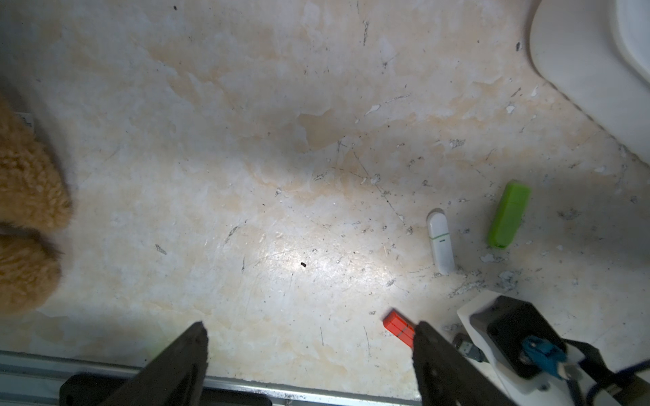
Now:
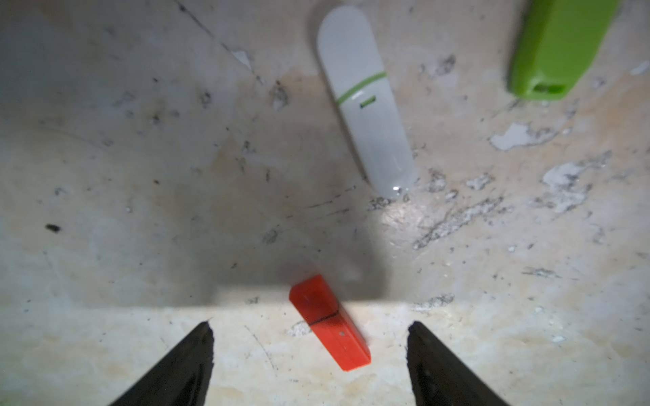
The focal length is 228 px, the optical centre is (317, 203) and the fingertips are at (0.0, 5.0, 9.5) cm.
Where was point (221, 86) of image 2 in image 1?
[391, 224]
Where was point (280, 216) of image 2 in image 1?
[397, 274]
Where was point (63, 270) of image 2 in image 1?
[295, 283]
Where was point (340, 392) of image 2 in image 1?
[398, 378]
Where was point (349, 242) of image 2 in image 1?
[421, 290]
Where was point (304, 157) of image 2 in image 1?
[412, 253]
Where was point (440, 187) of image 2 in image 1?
[461, 273]
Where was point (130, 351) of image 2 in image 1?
[301, 333]
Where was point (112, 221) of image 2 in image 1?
[328, 265]
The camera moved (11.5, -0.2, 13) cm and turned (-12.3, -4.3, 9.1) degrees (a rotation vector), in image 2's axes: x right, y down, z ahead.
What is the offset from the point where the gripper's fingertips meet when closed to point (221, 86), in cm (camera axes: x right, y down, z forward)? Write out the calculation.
Same point in image 1: (391, 224)
Lens distortion: small
Without the rotation = (391, 224) rotated by (12.3, 4.3, -9.1) degrees = (410, 161)
Parallax in x = 410 - 221 = 189 px
Pixels from centre = 410 - 317 = 93 px
Depth = (focal length * move right - pixels from centre * move ahead) / parallax = (228 * 11.5 - 93 * 13) / 189 = (2622 - 1209) / 189 = 1413 / 189 = 7.5 cm
Right of the camera ≈ -3.2 cm
Down from the camera ≈ -3.6 cm
From the fingertips = (right, down, depth) - fingertips = (-3.2, -3.6, 7.5) - (0.0, 5.0, 9.5) = (-3.2, -8.6, -2.0) cm
Between the fingers? no
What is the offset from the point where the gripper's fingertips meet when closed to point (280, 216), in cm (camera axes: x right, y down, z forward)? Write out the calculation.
Same point in image 1: (397, 274)
Lens distortion: small
Without the rotation = (397, 274) rotated by (12.3, 4.3, -9.1) degrees = (420, 210)
Parallax in x = 420 - 280 = 140 px
Pixels from centre = 420 - 317 = 103 px
Depth = (focal length * move right - pixels from centre * move ahead) / parallax = (228 * 11.5 - 103 * 13) / 140 = (2622 - 1339) / 140 = 1283 / 140 = 9.2 cm
Right of the camera = (x - centre x) * depth / focal length = (280 - 317) * 9.2 / 228 = -1.5 cm
Down from the camera = (y - centre y) * depth / focal length = (216 - 203) * 9.2 / 228 = 0.5 cm
From the fingertips = (right, down, depth) - fingertips = (-1.5, 0.5, 9.2) - (0.0, 5.0, 9.5) = (-1.5, -4.5, -0.3) cm
Between the fingers? no
